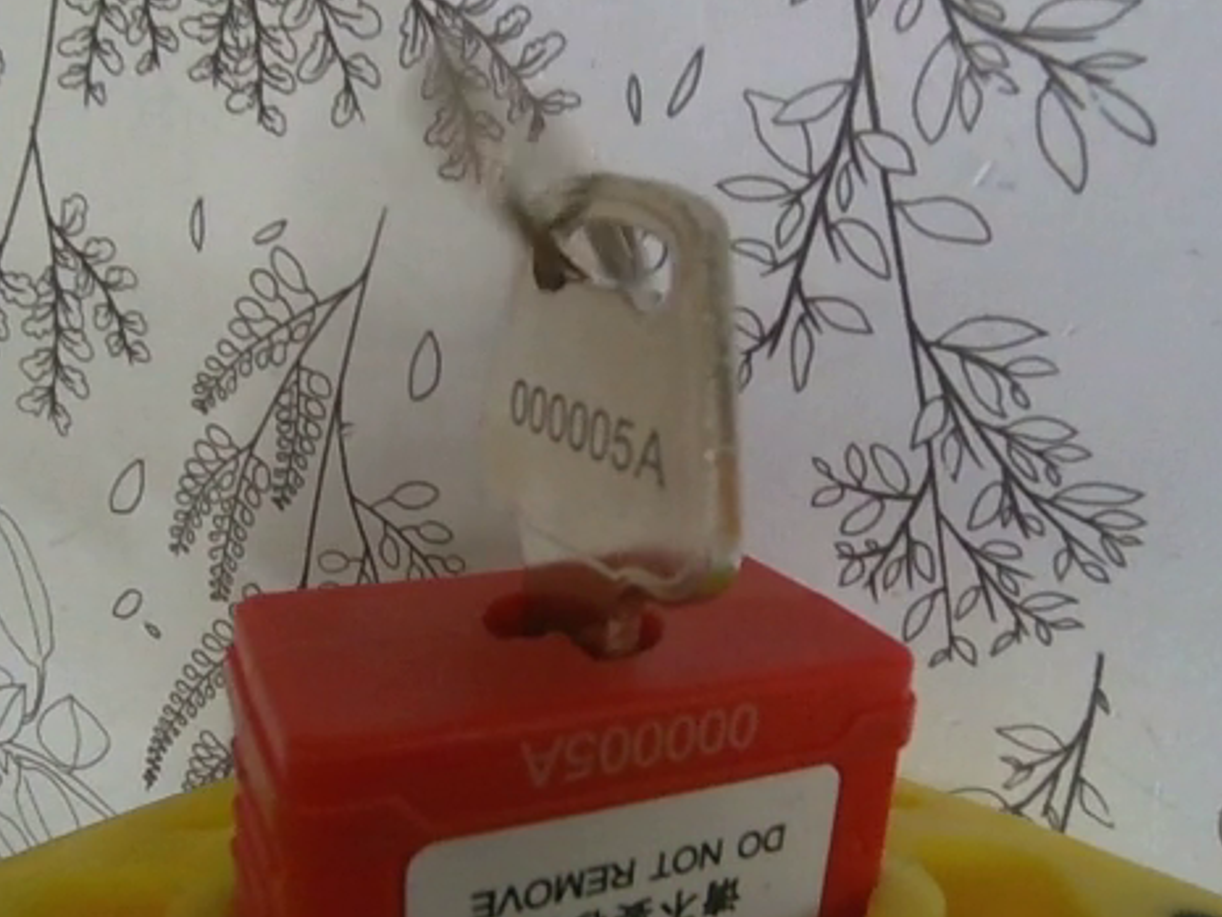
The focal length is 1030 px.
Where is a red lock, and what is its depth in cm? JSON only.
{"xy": [521, 849], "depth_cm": 5.1}
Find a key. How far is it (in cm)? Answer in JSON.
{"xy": [592, 500], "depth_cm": 6.7}
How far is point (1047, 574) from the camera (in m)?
0.08
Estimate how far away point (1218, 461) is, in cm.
7.9
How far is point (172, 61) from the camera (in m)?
0.10
